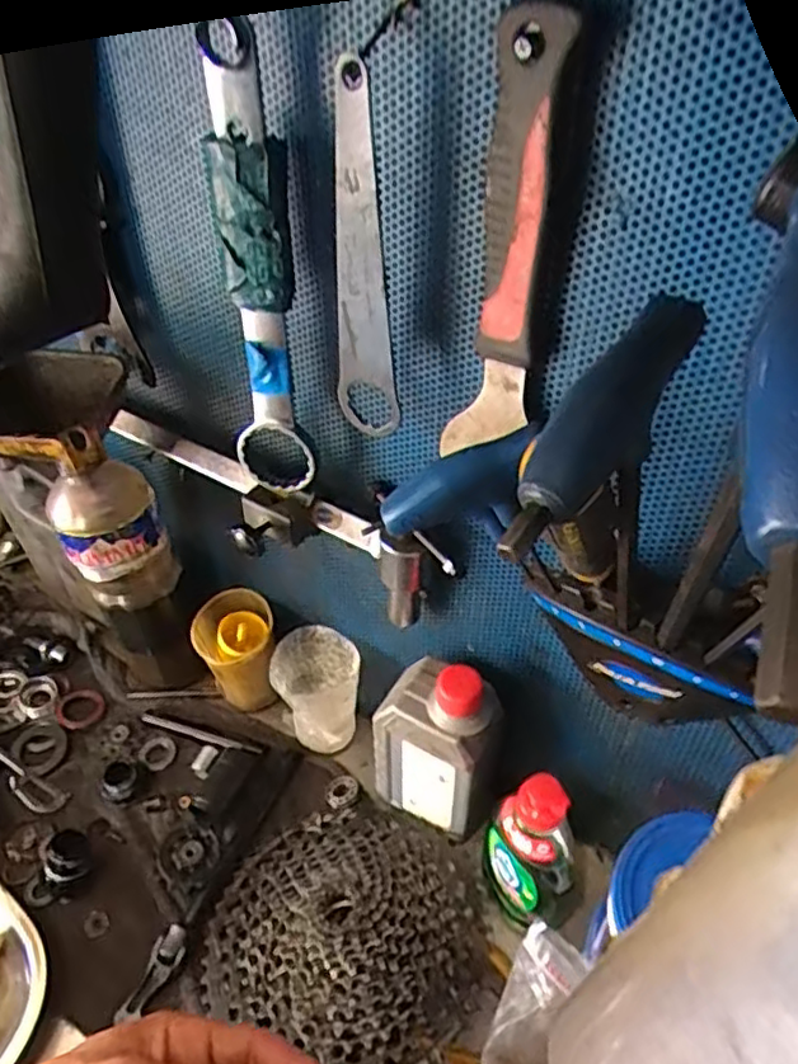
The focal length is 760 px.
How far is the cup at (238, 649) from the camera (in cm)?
66.1
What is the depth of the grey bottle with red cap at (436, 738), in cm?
55.0
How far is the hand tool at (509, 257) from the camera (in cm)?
35.2
